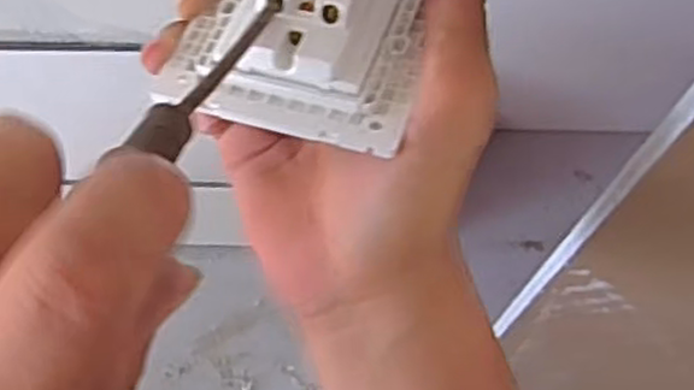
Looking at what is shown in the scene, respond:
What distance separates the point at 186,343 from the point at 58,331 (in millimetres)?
629

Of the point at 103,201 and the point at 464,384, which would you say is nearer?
the point at 103,201

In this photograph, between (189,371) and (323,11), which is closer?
(323,11)

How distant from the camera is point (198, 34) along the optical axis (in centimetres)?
29.6

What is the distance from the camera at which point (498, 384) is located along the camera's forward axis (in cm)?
31.3

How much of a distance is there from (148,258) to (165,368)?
2.052ft

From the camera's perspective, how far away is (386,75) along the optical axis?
0.281 meters

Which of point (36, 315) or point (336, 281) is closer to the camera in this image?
point (36, 315)

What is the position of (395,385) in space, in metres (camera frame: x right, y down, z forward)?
(0.016, 0.066, 0.300)

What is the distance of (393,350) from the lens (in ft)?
0.971

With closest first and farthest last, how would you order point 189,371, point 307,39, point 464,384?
point 307,39
point 464,384
point 189,371

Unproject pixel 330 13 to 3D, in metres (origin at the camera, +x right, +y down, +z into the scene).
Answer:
(-0.006, -0.057, 0.277)

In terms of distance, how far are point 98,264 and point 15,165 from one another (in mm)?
39

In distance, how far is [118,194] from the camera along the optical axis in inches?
5.63

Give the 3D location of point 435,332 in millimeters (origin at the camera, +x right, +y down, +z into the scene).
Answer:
(29, 47, 293)

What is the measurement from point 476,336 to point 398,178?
0.072 meters

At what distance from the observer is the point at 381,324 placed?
293 millimetres

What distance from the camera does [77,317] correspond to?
0.432ft

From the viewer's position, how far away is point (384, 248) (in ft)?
0.911

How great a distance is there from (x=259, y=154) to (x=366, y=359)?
8.5 cm

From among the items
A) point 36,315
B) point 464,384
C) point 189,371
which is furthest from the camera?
point 189,371

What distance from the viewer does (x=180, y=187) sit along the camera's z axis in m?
0.156
